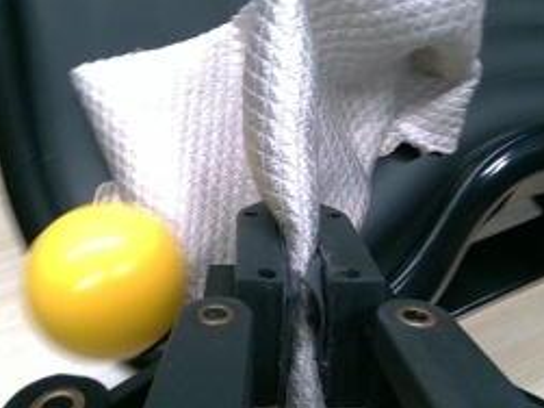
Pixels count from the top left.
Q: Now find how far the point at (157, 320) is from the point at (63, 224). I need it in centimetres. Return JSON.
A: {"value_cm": 2.9}
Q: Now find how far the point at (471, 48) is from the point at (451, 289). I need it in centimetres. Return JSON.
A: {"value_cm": 13.5}
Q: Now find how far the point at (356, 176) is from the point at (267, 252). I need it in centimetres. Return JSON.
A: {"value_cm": 5.4}
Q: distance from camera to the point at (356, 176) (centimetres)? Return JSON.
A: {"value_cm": 13.4}
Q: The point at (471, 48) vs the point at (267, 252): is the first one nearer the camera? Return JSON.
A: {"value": false}
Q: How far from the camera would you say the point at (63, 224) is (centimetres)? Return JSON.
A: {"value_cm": 9.6}
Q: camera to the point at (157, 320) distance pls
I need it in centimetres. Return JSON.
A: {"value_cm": 8.9}
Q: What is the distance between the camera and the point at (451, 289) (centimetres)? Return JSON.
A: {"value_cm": 23.7}
